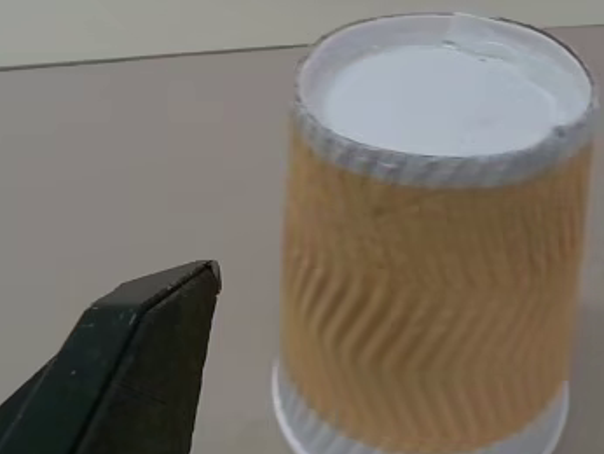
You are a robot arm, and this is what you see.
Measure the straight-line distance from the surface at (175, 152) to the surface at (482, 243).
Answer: 166 mm
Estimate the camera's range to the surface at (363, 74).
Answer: 134 mm
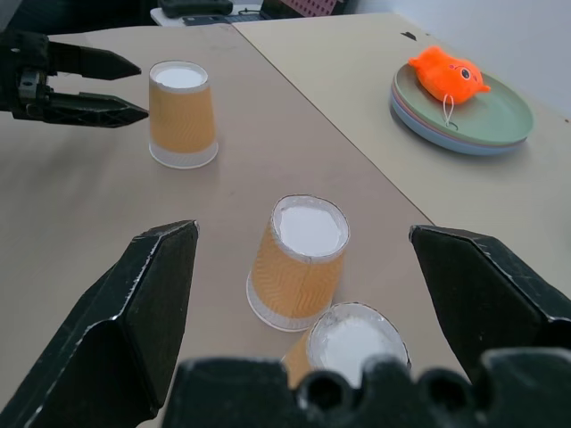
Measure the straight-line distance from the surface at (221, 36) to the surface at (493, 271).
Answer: 630 mm
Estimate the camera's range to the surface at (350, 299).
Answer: 283 mm
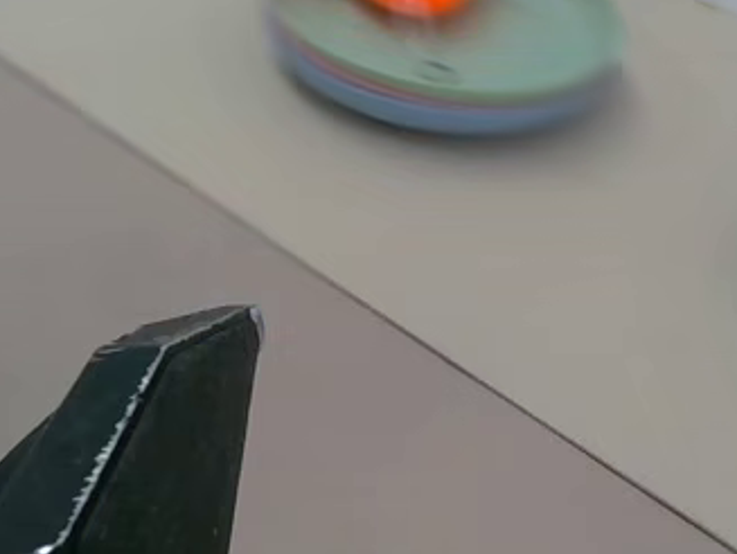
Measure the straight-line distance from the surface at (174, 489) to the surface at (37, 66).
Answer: 436 mm
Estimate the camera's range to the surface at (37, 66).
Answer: 466 mm
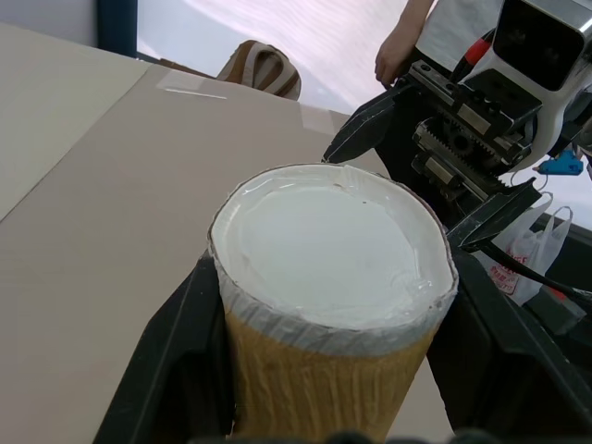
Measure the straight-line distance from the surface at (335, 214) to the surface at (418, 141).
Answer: 129 mm
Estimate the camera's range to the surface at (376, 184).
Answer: 89 mm
